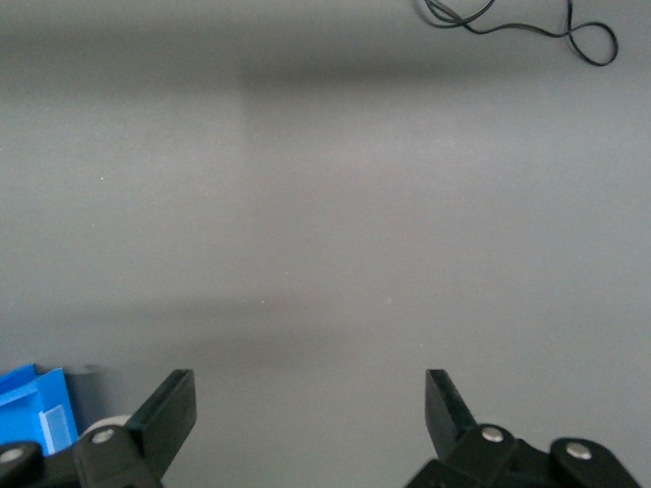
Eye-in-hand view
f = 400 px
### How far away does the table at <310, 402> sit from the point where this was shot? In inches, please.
24.3 in

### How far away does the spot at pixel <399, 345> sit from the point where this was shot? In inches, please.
23.8 in

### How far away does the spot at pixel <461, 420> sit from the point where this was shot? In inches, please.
4.5 in

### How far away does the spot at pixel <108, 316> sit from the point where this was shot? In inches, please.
23.6 in

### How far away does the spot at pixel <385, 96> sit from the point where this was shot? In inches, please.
22.0 in

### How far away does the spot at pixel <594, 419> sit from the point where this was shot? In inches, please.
24.4 in

